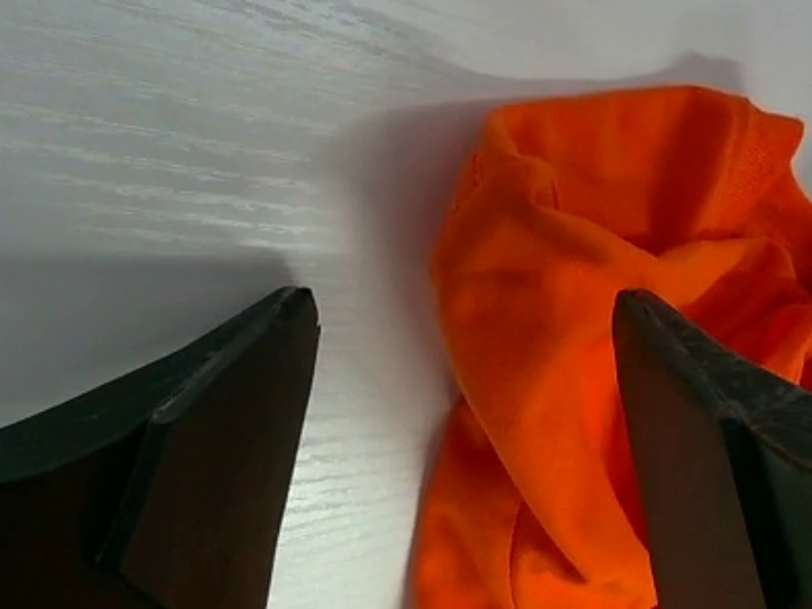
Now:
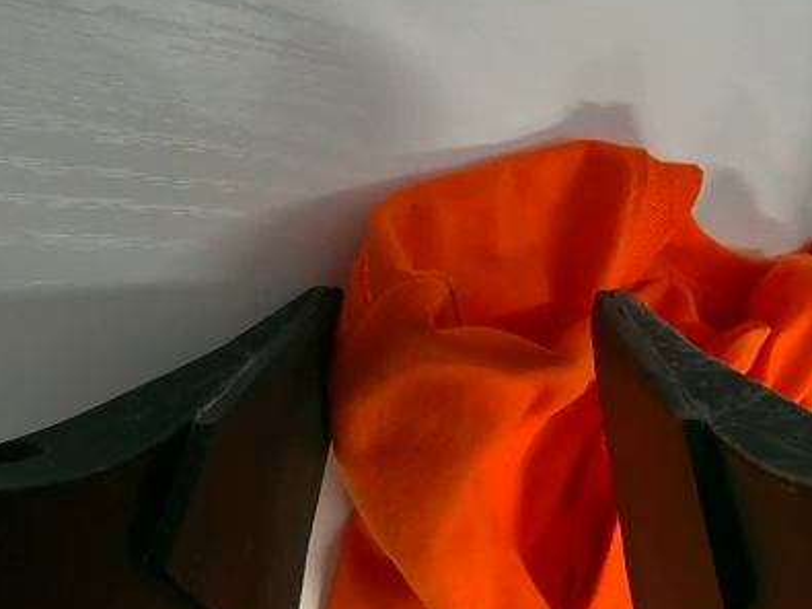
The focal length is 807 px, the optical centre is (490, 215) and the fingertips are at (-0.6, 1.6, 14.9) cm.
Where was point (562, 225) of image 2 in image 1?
[662, 161]
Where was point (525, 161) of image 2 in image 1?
[630, 98]
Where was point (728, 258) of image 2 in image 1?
out of view
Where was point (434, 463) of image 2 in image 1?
[528, 341]
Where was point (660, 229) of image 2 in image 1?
[759, 176]
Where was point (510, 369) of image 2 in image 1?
[607, 269]
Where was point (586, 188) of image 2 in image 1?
[688, 130]
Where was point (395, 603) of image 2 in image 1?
[490, 489]
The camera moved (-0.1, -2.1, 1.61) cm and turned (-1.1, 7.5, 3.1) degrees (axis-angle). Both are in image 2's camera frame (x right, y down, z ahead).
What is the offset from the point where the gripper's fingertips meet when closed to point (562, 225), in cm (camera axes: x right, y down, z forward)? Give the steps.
Same point in image 1: (662, 161)
Lens distortion: small
Without the rotation = (662, 161) rotated by (1.1, -7.5, -3.1) degrees = (551, 140)
Parallax in y = 140 − 225 = -85 px
Pixels from centre = 140 − 215 = -75 px
Depth = (focal length × move down − pixels from centre × move ahead) / parallax = (807 × (-2.1) − (-75) × 1.61) / (-85) = (-1694.7 − (-120.75)) / (-85) = -1573.95 / (-85) = 18.5 cm
Right of the camera = (x − centre x) × depth / focal length = (562 − 490) × 18.5 / 807 = 1.7 cm
Down from the camera = (y − centre y) × depth / focal length = (225 − 215) × 18.5 / 807 = 0.2 cm
Offset = (right, down, depth) − fingertips = (1.7, 0.2, 18.5) − (-0.6, 1.6, 14.9) = (2.3, -1.4, 3.6) cm
Between the fingers? no
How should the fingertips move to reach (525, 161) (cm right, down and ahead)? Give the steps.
Same point in image 1: (630, 98)
Lens distortion: small
Without the rotation = (630, 98) rotated by (1.1, -7.5, -3.1) degrees = (516, 79)
Parallax in y = 79 − 161 = -82 px
Pixels from centre = 79 − 215 = -136 px
Depth = (focal length × move down − pixels from centre × move ahead) / parallax = (807 × (-2.1) − (-136) × 1.61) / (-82) = (-1694.7 − (-218.96)) / (-82) = -1475.74 / (-82) = 18.0 cm
Right of the camera = (x − centre x) × depth / focal length = (525 − 490) × 18.0 / 807 = 0.8 cm
Down from the camera = (y − centre y) × depth / focal length = (161 − 215) × 18.0 / 807 = -1.2 cm
Offset = (right, down, depth) − fingertips = (0.8, -1.2, 18.0) − (-0.6, 1.6, 14.9) = (1.4, -2.8, 3.1) cm
Between the fingers? no
